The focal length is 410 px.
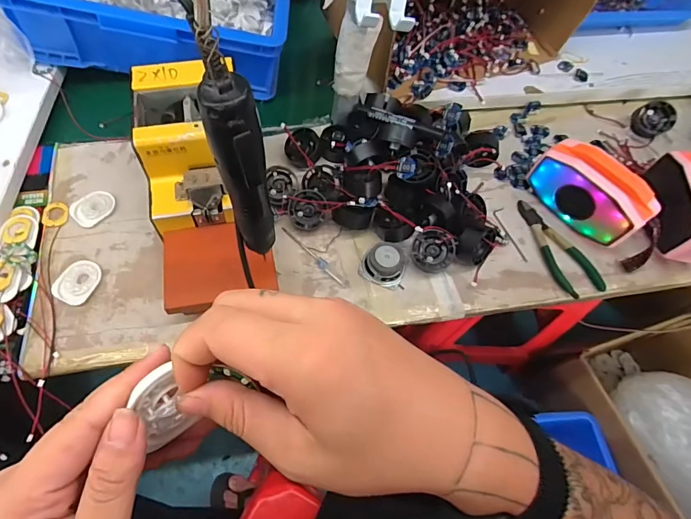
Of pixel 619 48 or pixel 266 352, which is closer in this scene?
pixel 266 352

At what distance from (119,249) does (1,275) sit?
0.445ft

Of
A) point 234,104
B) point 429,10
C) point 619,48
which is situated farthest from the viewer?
point 619,48

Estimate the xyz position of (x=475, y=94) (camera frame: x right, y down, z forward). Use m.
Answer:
(0.202, -0.265, 0.679)

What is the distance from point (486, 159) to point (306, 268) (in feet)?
1.057

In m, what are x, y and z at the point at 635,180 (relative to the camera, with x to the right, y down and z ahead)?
(0.358, -0.101, 0.561)

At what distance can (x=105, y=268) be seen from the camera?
50.1 centimetres

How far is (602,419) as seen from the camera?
96.5cm

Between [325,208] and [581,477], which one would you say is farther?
[325,208]

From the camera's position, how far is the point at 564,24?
0.707 m

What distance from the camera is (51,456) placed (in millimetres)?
168

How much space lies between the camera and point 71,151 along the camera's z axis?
562mm

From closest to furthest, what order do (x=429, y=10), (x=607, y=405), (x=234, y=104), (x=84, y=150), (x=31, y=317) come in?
(x=234, y=104) < (x=31, y=317) < (x=84, y=150) < (x=429, y=10) < (x=607, y=405)

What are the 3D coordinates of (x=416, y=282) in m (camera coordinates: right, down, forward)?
(0.088, 0.029, 0.551)

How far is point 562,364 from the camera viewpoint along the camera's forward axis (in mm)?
1041

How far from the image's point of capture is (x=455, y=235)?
0.543m

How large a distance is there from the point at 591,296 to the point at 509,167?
0.710 feet

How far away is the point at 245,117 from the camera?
26.9 centimetres

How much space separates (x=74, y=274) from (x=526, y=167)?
2.150 feet

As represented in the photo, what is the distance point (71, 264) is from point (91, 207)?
8.7 cm

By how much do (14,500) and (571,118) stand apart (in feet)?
2.737

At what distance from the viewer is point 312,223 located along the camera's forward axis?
21.70 inches

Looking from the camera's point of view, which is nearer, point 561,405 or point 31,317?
point 31,317
